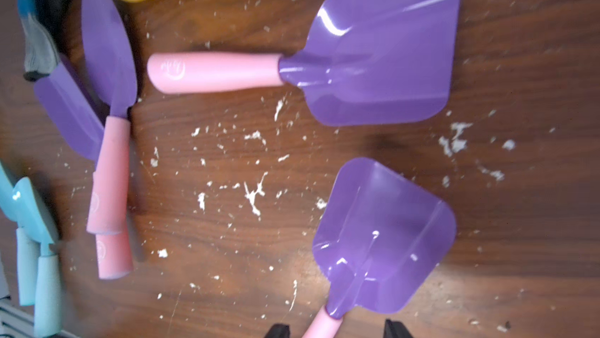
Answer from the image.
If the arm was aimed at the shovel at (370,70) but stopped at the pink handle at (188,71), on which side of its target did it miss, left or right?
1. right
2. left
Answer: 2. left
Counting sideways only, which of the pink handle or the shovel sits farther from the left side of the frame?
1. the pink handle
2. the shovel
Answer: 2. the shovel
